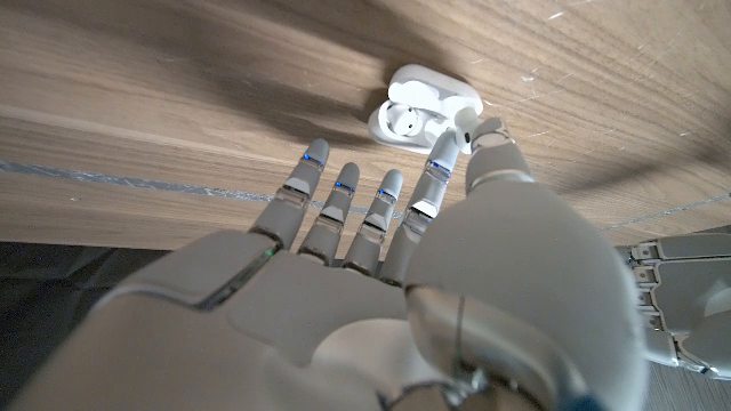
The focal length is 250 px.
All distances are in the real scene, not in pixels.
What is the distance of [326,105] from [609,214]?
0.432 metres

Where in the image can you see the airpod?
(462, 135)

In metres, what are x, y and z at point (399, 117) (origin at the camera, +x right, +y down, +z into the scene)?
(0.016, -0.049, 0.139)

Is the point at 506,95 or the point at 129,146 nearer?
the point at 506,95

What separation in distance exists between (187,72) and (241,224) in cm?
23.4

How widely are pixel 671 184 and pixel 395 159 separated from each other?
1.067 feet

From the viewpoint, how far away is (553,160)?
0.756 feet

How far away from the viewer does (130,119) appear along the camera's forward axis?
0.164 meters

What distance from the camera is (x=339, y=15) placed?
114mm

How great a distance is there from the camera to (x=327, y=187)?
0.847ft

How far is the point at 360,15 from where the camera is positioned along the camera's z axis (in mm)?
114

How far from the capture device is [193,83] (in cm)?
14.3

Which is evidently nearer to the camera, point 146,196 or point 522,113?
point 522,113

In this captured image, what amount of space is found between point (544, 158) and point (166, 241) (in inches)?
20.03

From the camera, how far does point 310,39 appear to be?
123mm

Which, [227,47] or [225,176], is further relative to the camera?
[225,176]

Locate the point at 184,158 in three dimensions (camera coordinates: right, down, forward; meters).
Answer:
(-0.149, -0.042, 0.203)

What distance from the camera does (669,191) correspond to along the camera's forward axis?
0.304m
